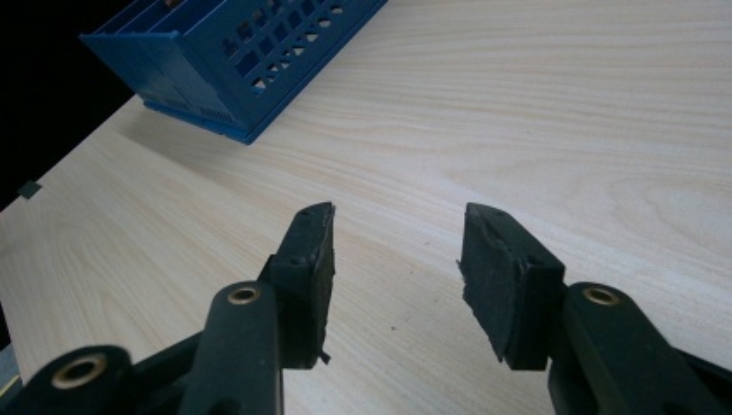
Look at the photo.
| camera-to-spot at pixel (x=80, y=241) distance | 322 mm. |
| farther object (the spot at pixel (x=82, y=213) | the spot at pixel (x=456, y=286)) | The spot at pixel (x=82, y=213). |
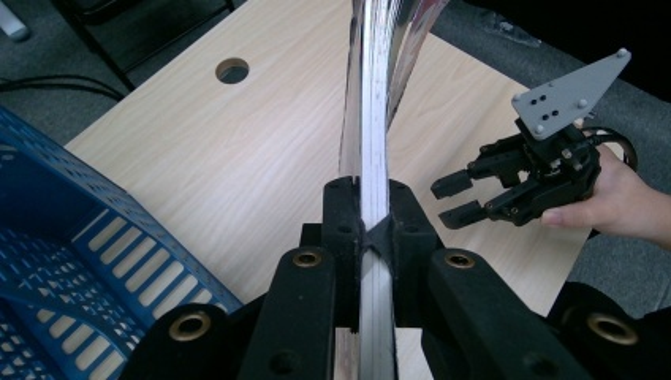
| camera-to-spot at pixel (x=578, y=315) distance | 59 mm. |
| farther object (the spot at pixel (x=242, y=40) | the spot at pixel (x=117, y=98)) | The spot at pixel (x=117, y=98). |
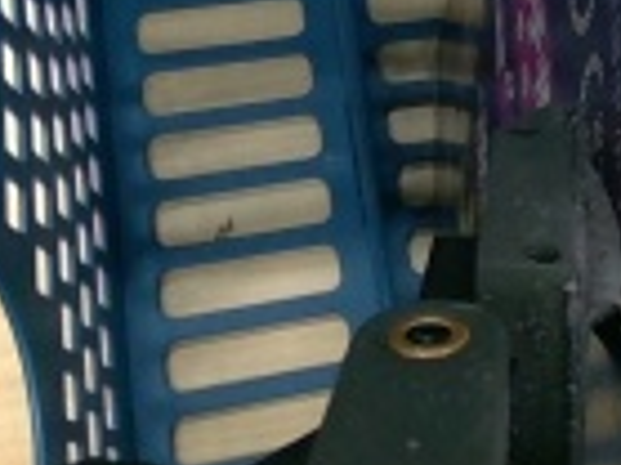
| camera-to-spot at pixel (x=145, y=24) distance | 368 mm. |
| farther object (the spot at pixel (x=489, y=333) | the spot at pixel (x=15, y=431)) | The spot at pixel (x=15, y=431). |
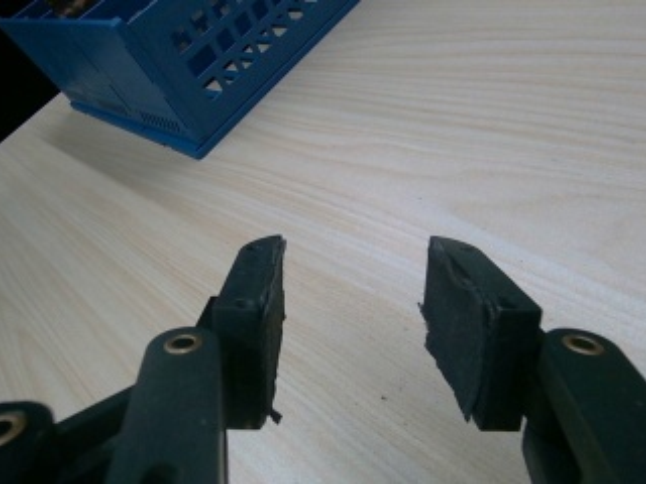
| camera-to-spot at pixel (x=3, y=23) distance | 354 mm. |
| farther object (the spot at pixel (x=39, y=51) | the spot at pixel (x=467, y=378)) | The spot at pixel (x=39, y=51). |
